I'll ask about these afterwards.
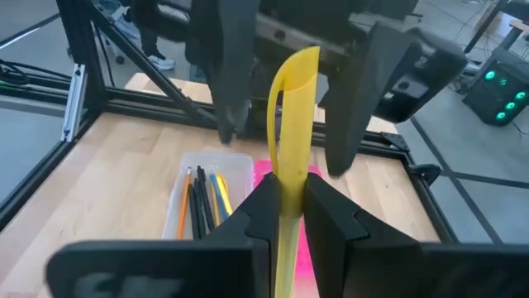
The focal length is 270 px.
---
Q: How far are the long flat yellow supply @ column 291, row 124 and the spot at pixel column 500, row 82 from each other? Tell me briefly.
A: Somewhere around 370 cm.
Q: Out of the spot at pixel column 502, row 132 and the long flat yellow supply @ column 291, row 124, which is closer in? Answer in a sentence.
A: It's the long flat yellow supply @ column 291, row 124.
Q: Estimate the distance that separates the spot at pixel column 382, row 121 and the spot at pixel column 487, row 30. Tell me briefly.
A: Around 418 cm.
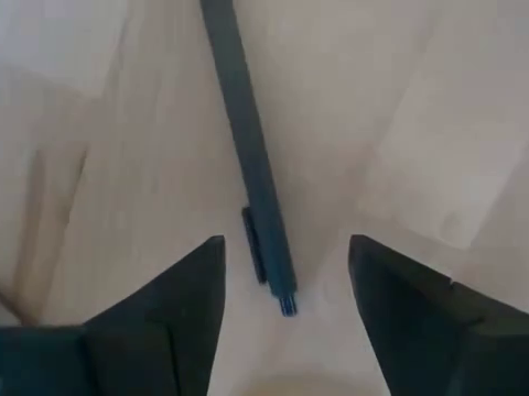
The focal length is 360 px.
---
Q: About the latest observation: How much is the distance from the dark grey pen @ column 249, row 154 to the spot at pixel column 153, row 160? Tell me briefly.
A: Approximately 3 cm.
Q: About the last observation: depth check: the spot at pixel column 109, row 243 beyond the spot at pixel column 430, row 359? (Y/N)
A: Y
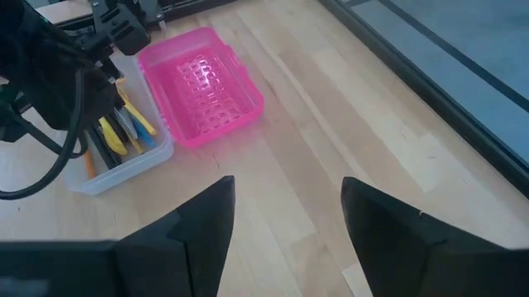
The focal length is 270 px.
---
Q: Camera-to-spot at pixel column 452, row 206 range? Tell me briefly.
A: 30 cm.
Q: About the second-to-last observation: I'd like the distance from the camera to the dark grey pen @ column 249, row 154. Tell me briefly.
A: About 11 cm from the camera.
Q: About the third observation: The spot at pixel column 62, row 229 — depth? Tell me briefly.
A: 31 cm from the camera.
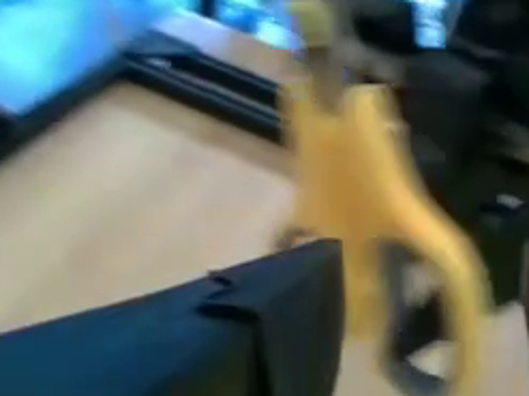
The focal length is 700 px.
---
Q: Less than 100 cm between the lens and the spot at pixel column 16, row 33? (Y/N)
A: N
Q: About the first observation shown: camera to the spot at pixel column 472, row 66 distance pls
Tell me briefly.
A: Estimated at 343 cm.
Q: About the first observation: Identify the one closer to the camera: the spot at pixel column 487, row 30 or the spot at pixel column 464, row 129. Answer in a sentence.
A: I'd say the spot at pixel column 464, row 129.
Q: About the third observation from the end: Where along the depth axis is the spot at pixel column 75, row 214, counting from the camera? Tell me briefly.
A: Looks like 11 cm.
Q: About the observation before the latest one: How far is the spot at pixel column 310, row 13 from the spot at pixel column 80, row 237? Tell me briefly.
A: About 52 cm, straight-line.
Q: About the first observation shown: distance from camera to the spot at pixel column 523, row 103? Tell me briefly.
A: 267 cm from the camera.
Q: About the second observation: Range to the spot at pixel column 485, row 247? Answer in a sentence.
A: The spot at pixel column 485, row 247 sits about 12 cm away.
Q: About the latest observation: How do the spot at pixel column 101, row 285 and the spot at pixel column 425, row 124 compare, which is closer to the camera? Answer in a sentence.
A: The spot at pixel column 425, row 124 is closer to the camera.
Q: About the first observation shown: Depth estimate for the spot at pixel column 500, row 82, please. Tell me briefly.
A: About 275 cm.
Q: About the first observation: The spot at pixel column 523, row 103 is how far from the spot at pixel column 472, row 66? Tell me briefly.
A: Estimated: 97 cm.
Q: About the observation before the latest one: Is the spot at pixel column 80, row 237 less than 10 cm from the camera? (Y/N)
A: N
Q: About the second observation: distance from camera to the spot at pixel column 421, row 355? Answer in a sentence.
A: It's 7 cm away.
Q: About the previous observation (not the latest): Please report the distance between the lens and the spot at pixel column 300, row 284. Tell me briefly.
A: Maybe 27 cm.
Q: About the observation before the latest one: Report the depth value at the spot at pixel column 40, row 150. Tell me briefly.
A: About 37 cm from the camera.
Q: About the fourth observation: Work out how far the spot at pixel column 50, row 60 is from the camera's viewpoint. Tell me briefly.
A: 226 cm.
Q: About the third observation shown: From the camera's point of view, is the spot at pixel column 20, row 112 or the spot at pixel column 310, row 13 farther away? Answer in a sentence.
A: The spot at pixel column 310, row 13 is further.
